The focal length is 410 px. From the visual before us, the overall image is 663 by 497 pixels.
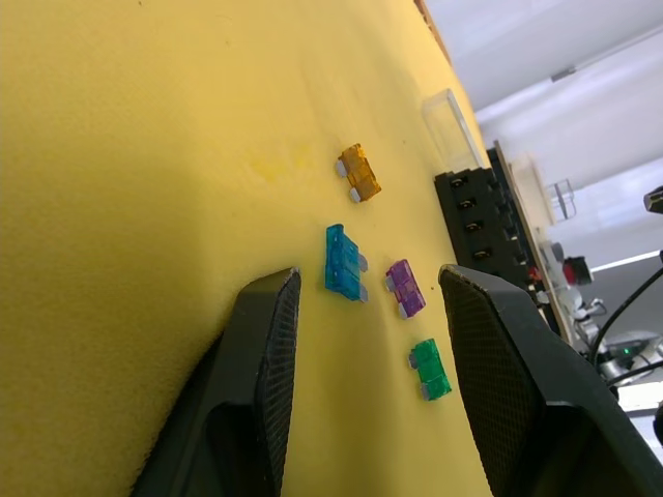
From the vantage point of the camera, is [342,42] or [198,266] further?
[342,42]

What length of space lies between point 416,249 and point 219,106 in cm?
11.2

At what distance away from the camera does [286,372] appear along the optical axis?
0.071 meters

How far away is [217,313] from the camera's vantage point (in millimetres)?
74

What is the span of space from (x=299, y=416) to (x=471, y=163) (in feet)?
0.877

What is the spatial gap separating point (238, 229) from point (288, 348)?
0.028 meters

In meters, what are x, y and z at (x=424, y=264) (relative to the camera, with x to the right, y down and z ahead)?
(0.041, 0.008, 0.181)

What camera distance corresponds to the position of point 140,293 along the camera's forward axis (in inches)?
2.49

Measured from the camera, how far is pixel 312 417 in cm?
8.3

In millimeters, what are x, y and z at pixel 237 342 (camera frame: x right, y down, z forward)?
(-15, 15, 64)

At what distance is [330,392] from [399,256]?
79 mm

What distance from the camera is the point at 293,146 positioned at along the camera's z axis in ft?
0.386

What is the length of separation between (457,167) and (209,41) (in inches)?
9.40

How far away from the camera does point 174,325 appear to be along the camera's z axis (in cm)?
6.6

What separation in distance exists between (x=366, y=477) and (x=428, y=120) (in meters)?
0.262

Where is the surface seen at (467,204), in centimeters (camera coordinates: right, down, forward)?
(8.2, -2.5, 24.5)

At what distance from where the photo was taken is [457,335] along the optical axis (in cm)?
8.9

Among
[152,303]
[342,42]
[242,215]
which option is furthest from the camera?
[342,42]

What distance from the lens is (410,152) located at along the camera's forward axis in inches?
9.04

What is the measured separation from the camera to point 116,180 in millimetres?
67

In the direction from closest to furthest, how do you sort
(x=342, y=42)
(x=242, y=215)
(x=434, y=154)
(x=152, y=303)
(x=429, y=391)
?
(x=152, y=303) < (x=242, y=215) < (x=429, y=391) < (x=342, y=42) < (x=434, y=154)

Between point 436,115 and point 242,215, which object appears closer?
point 242,215
